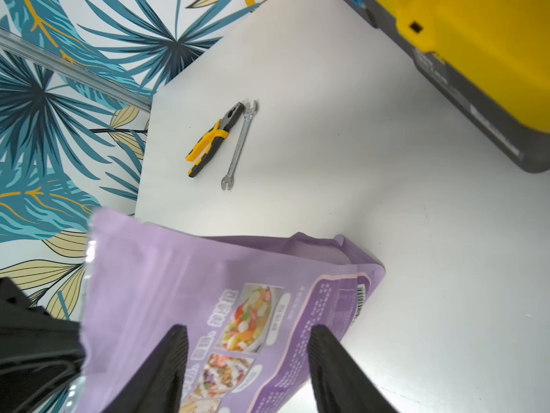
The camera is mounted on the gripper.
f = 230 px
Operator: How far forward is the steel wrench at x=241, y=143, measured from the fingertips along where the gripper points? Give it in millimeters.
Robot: 341 millimeters from the fingertips.
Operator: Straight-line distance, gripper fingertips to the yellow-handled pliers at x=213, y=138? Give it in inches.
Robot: It's 15.2 inches.
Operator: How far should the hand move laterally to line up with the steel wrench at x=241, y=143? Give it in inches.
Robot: Looks like 0.6 inches left.
